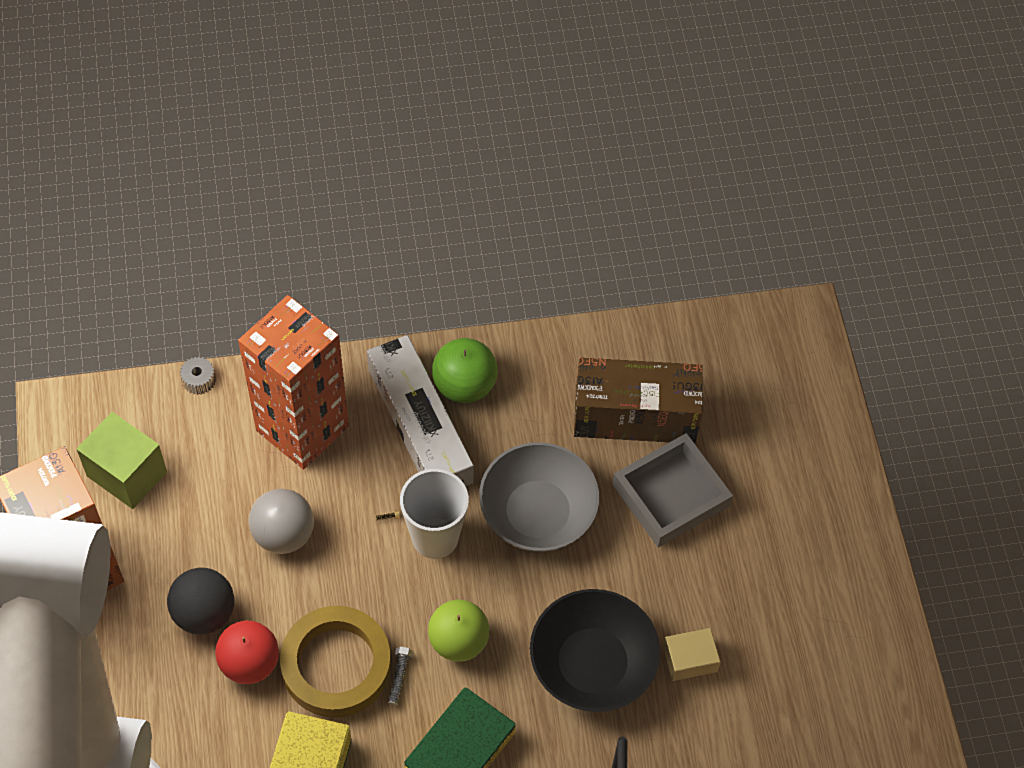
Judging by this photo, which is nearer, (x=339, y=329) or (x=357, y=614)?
(x=357, y=614)

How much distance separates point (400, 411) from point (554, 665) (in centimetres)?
31.4

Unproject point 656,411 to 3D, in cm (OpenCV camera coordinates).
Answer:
(15.0, 2.9, 199.4)

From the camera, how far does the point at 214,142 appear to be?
296.7cm

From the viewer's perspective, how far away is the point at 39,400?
2060 millimetres

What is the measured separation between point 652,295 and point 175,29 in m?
0.90

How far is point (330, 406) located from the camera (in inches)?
77.91

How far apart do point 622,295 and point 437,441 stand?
904 mm

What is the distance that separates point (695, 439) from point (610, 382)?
0.12 m

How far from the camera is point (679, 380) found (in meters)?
2.01

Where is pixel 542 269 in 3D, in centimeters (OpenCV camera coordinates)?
(4.6, -17.1, 286.8)

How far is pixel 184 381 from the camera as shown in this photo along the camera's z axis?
2053 millimetres

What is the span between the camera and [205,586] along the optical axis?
74.37 inches

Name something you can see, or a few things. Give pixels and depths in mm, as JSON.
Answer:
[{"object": "tray", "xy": [672, 490], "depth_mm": 2022}]

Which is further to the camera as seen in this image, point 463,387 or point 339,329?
point 339,329

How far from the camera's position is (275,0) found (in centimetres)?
310.8

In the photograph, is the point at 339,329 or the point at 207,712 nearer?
the point at 207,712

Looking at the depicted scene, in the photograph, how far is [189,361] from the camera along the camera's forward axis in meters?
2.06
